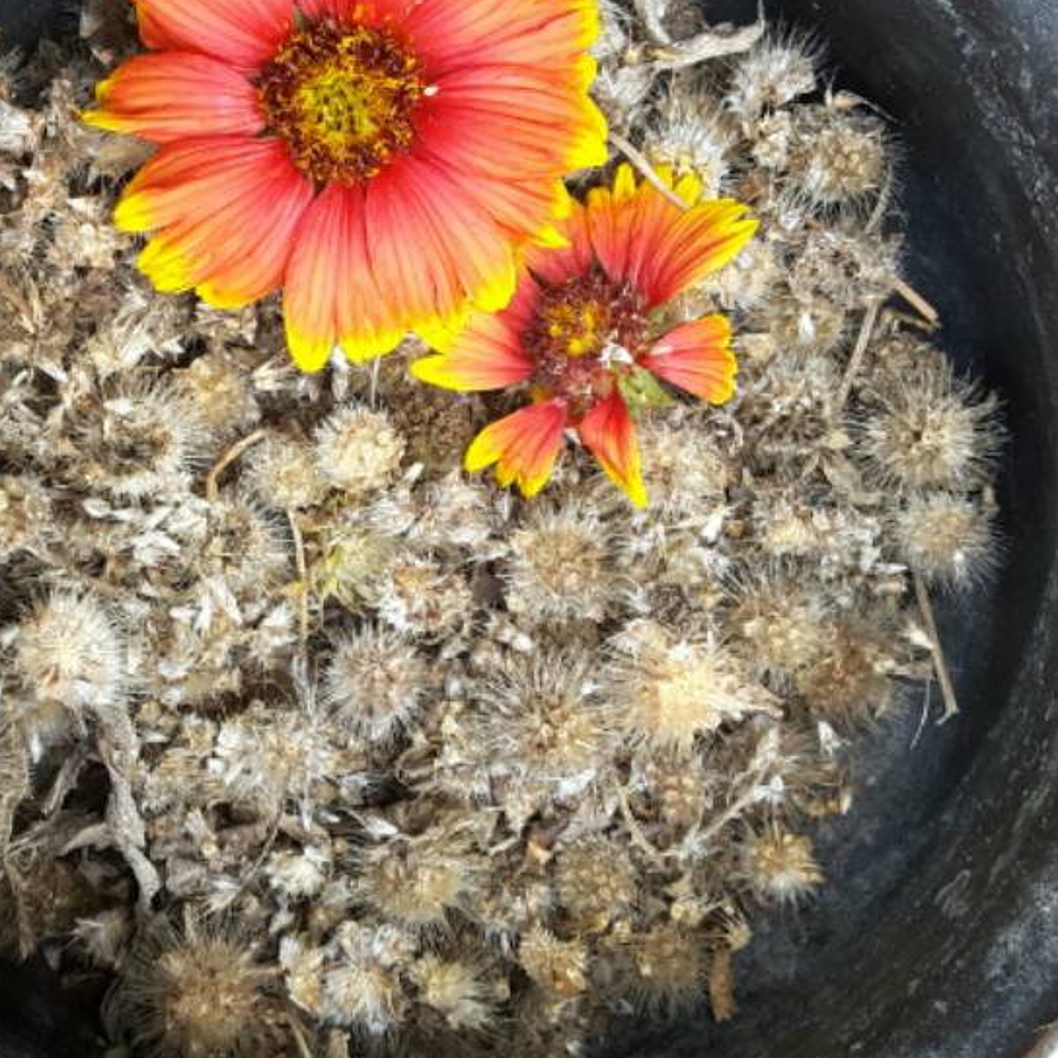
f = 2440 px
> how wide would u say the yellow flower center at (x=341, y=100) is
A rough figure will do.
That'd be about 2 cm.
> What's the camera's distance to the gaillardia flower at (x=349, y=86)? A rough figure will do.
Around 31 cm.
